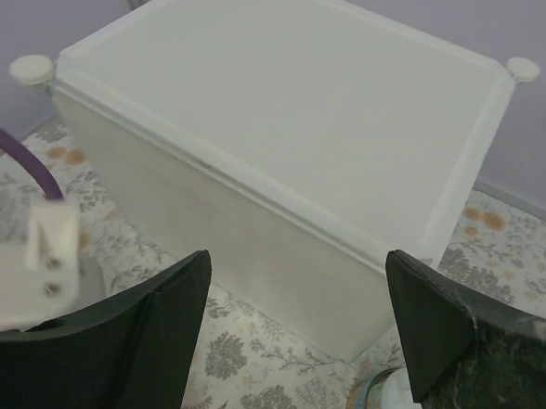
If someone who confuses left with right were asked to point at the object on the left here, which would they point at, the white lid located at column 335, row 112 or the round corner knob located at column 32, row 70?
the white lid

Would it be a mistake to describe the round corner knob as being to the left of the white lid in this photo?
no

